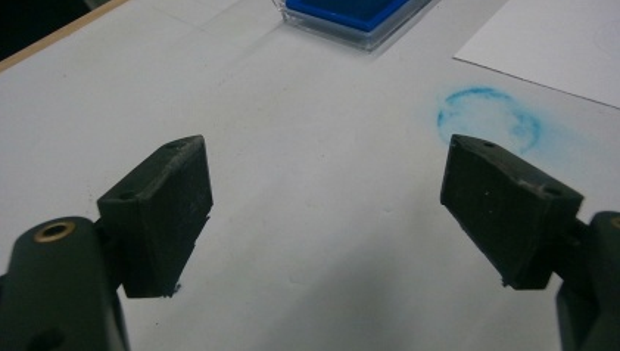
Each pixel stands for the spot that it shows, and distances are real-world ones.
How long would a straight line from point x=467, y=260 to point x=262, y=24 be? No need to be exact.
23 centimetres
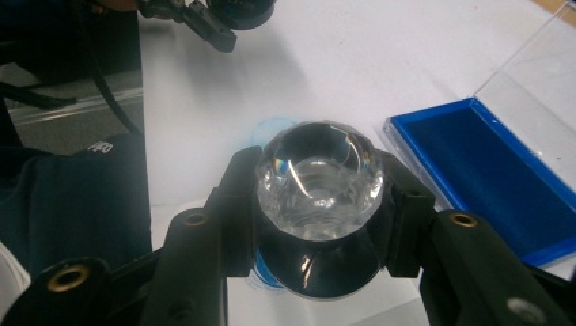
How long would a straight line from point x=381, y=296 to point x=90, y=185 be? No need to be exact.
24 centimetres
